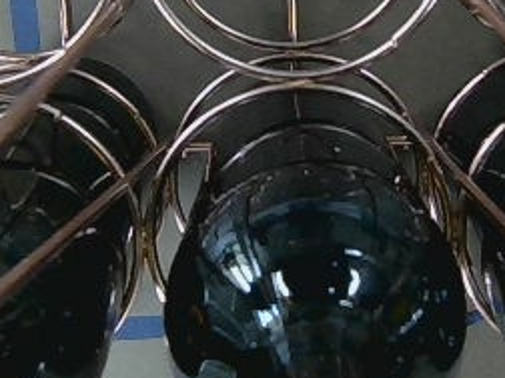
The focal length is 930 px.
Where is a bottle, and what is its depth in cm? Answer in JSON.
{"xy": [313, 305], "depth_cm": 19.0}
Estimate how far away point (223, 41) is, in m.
0.36
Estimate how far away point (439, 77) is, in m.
0.36
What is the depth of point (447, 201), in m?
0.29
